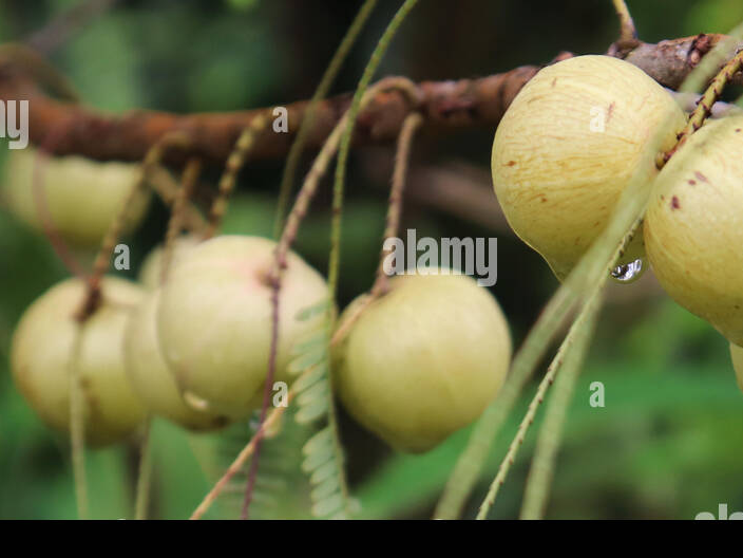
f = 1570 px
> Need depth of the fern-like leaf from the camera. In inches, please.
9.4
